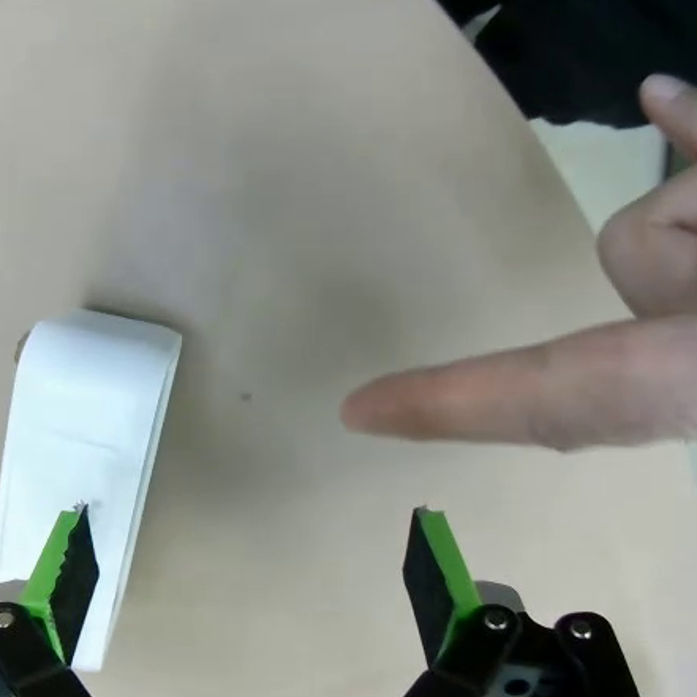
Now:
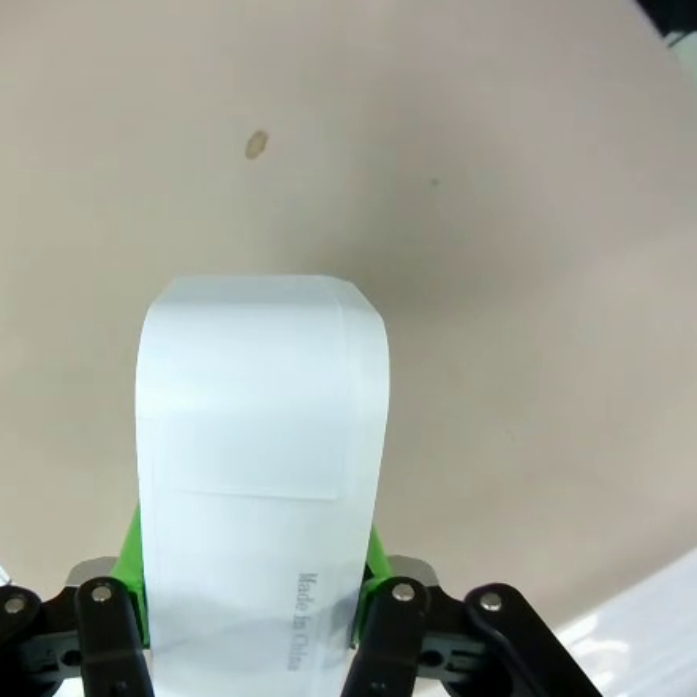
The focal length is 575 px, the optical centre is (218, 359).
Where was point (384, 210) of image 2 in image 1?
[181, 434]
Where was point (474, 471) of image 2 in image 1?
[303, 686]
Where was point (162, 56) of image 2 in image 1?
out of view
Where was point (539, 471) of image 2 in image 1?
[377, 680]
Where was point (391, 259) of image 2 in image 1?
[191, 489]
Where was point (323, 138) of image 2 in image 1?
hidden
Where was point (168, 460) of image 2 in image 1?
moved
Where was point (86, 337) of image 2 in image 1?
out of view
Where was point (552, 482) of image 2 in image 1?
[393, 687]
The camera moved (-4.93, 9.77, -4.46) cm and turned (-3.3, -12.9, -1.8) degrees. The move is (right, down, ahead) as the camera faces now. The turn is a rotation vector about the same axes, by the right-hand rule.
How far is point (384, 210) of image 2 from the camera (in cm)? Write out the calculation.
Same point in image 1: (181, 434)
Lens distortion: too large to triangulate
Estimated depth: about 29.2 cm
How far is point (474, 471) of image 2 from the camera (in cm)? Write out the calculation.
Same point in image 1: (303, 686)
Lens distortion: too large to triangulate
Estimated depth: about 31.3 cm
